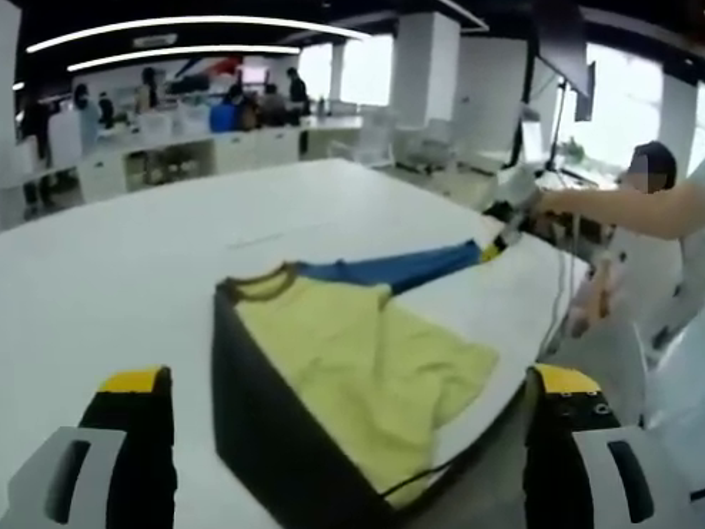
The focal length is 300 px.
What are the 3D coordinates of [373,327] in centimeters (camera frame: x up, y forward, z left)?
(-9.3, 44.0, -3.1)

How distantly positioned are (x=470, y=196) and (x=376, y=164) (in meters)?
1.73

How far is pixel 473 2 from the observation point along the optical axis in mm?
2763

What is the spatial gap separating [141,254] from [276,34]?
692.5cm

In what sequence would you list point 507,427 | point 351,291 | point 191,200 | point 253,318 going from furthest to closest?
point 191,200
point 351,291
point 253,318
point 507,427

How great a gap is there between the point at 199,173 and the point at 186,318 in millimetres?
2903

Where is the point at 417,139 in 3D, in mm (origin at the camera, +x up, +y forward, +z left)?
(1624, 3652, -857)

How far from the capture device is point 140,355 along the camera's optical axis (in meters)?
0.34

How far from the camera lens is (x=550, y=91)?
10.914ft

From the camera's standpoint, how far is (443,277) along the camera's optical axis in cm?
58.0

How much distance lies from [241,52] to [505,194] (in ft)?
24.05

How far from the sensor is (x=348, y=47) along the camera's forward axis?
5502 mm

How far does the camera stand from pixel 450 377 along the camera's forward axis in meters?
0.37

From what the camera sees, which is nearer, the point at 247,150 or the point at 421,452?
the point at 421,452

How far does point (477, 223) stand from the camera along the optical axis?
2.753ft

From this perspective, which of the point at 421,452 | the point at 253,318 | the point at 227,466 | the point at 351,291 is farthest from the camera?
the point at 351,291

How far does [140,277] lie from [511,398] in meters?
0.66

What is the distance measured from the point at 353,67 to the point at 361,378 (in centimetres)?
694.5

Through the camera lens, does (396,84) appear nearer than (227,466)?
No

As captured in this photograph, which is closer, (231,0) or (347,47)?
(231,0)

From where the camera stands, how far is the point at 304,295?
1.628 ft

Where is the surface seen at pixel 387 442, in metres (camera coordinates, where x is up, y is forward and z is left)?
(-0.189, 0.279, -0.037)

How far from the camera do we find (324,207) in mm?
856
